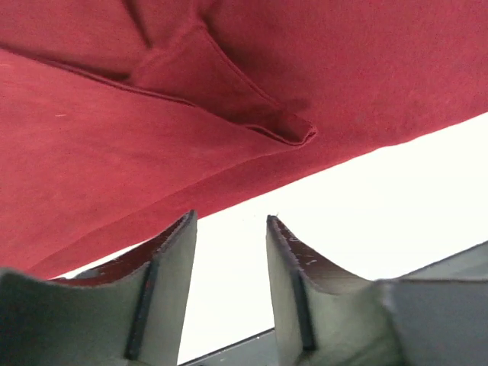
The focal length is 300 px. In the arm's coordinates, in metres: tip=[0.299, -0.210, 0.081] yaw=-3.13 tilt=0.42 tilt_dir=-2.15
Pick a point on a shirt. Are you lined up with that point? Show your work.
Shirt: at (115, 160)
Spot straight below the gripper: (212, 163)
Offset right in the picture ≈ -0.060 m
Offset up in the picture ≈ 0.010 m
Picture right, in the arm's axes = (cos(yaw), sin(yaw)) = (cos(-3.13), sin(-3.13)) = (-1.000, -0.012)
Picture up, in the arm's axes = (-sin(yaw), cos(yaw)) = (0.012, -1.000)
Move = offset right × picture right + offset up × picture up = -0.060 × (-1.000, -0.012) + 0.010 × (0.012, -1.000) = (0.060, -0.009) m
Goal = tip + move = (0.299, -0.210) + (0.060, -0.009) = (0.359, -0.219) m
Length of the move = √(0.060² + (-0.009)²) = 0.061 m
Lined up (within 0.02 m)? 0.061 ≥ 0.02, so no
